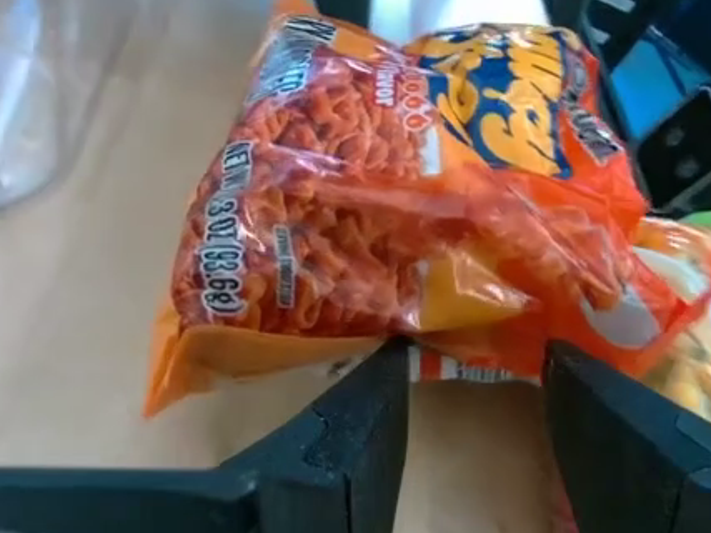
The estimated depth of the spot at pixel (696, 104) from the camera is 7.9 inches.
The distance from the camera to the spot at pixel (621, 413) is 2.7 inches.
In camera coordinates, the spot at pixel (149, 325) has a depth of 5.4 inches.
